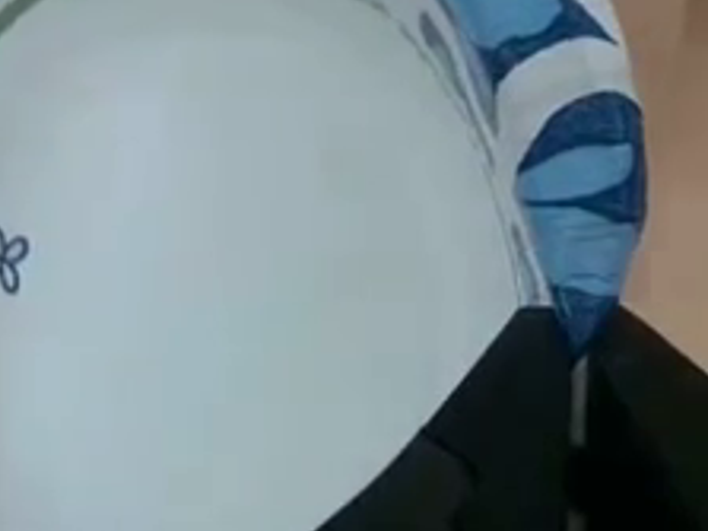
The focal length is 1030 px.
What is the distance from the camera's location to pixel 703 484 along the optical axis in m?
0.07

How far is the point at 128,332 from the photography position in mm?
172

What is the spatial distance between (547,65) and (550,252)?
0.82 inches

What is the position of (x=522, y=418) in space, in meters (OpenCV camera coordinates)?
(0.013, 0.011, 0.078)

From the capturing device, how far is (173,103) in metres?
0.17

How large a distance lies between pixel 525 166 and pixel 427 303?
3.9 cm

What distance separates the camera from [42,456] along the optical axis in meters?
0.17

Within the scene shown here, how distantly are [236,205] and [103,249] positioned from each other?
0.03 m

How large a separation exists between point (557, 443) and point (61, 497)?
116 millimetres

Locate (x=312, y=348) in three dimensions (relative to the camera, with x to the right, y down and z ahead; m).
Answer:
(-0.006, 0.012, 0.157)

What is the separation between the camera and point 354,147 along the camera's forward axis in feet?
0.50

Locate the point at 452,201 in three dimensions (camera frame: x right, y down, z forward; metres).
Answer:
(0.014, -0.009, 0.142)

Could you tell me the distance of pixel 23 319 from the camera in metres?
0.18

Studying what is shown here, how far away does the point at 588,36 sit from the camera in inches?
4.27

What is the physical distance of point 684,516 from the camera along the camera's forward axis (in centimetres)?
6.4

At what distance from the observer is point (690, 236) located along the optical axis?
29.5 centimetres
